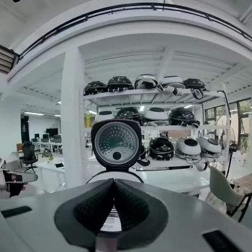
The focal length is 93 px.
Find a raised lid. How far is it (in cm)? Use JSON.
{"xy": [115, 143], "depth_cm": 50.0}
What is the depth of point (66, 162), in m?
1.163
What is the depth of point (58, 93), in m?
3.151
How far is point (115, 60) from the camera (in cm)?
171.1
